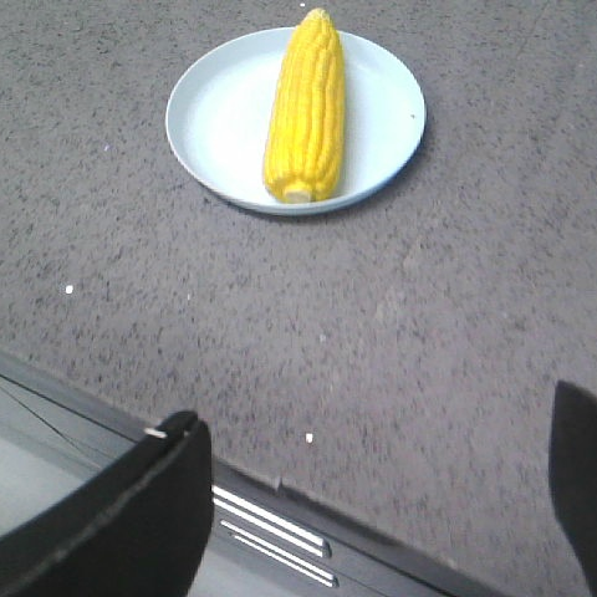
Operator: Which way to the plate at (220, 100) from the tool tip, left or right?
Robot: left
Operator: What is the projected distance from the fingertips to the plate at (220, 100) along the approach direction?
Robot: 15.1in or so.
